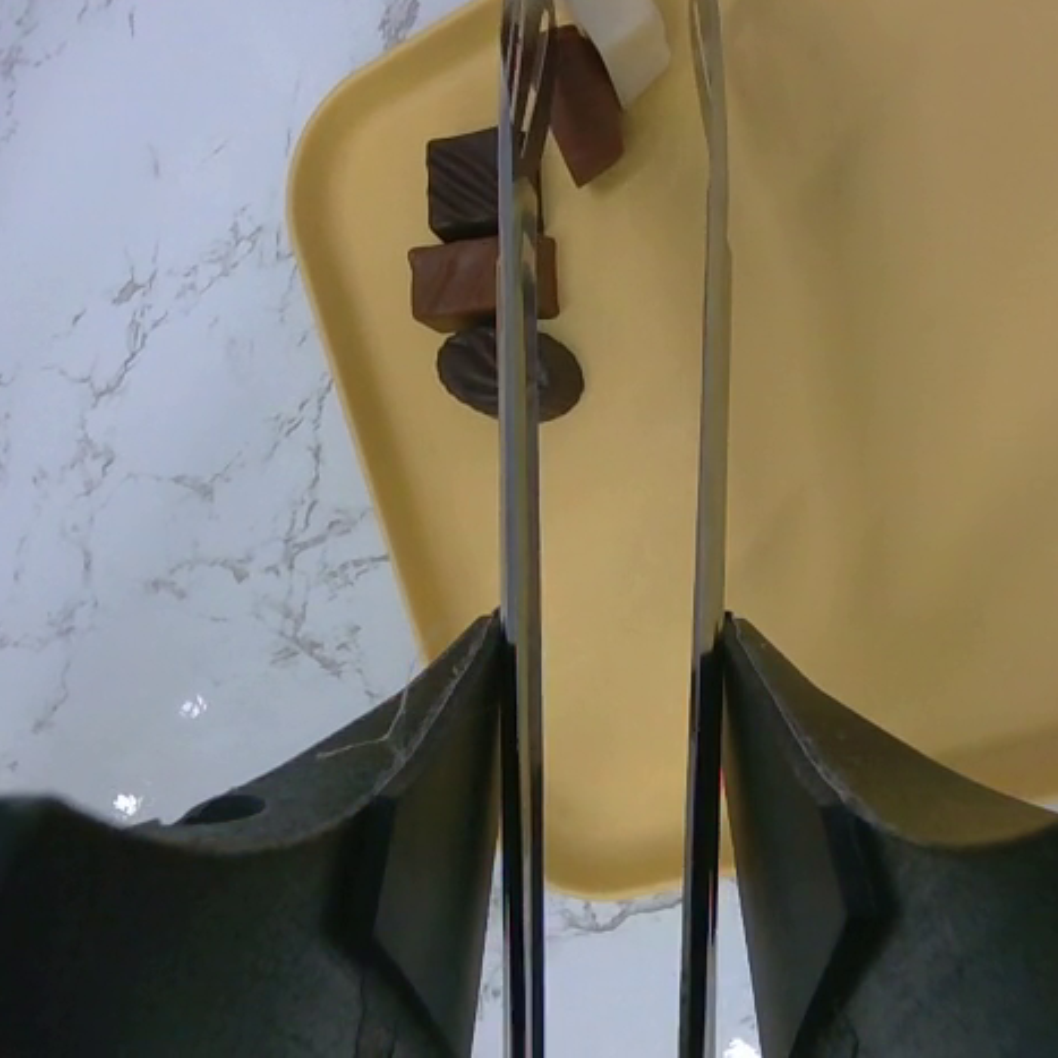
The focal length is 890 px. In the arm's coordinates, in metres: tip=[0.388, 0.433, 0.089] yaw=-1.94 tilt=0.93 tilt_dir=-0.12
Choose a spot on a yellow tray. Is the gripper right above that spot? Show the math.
Yellow tray: at (1043, 501)
Going straight down, the gripper lands at: (702, 609)
Gap right in the picture ≈ 0.075 m
Gap up in the picture ≈ 0.024 m
Picture right, in the arm's axes = (cos(yaw), sin(yaw)) = (cos(-1.94), sin(-1.94)) = (-0.361, -0.933)
Picture up, in the arm's axes = (-sin(yaw), cos(yaw)) = (0.933, -0.361)
Move = gap right * picture right + gap up * picture up = 0.075 * (-0.361, -0.933) + 0.024 * (0.933, -0.361) = (-0.005, -0.079) m
New position = tip + move = (0.388, 0.433) + (-0.005, -0.079) = (0.383, 0.354) m
Distance to move = sqrt((-0.005)^2 + (-0.079)^2) = 0.079 m
Lined up (within 0.02 m)? 0.079 >= 0.02, so no
